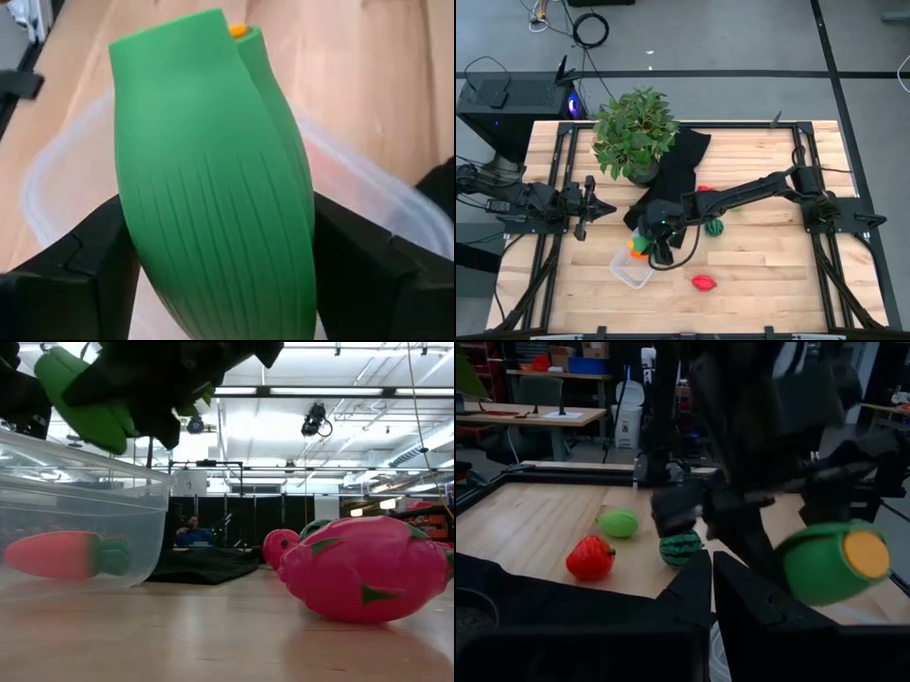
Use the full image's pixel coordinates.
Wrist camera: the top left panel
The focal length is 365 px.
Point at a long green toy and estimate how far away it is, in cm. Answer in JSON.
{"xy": [206, 160], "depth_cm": 6.8}
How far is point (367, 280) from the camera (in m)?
0.070
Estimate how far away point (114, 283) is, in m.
0.068
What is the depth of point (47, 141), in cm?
30.6
